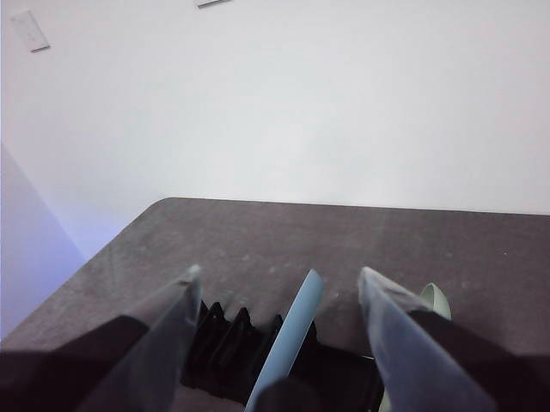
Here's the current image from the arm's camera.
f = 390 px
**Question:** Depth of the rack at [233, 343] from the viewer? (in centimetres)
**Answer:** ~62.0 centimetres

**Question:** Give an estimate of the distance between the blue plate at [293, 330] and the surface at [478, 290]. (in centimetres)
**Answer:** ~34.9 centimetres

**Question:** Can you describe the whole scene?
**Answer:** A black rack with upright prongs sits on a dark brownish surface, with a light blue plate-like item and a pale green one standing on edge. Two out-of-focus gripper fingers reach in from the bottom of the view. Behind the surface is a plain white wall with small pale fixtures near the top.

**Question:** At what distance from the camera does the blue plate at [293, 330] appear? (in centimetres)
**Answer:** ~42.3 centimetres

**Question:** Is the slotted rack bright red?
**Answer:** No, the slotted rack is black.

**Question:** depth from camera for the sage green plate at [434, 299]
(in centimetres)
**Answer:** ~40.2 centimetres

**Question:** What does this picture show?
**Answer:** A gripper's blurry fingers are in front of a black slotted rack holding a light blue plate-like item and a pale green one on a dark surface.

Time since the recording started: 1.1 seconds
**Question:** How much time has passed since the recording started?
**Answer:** 1.1 seconds

